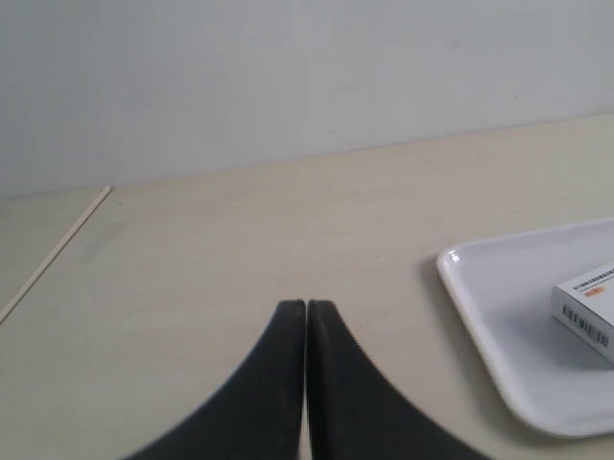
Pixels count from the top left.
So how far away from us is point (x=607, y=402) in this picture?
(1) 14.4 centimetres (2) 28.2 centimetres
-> 2
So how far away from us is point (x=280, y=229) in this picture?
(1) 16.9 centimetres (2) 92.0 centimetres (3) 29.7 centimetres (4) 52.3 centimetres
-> 4
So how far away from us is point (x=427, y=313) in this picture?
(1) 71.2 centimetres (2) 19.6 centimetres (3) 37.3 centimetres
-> 3
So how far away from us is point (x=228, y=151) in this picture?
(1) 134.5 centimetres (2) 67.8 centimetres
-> 2
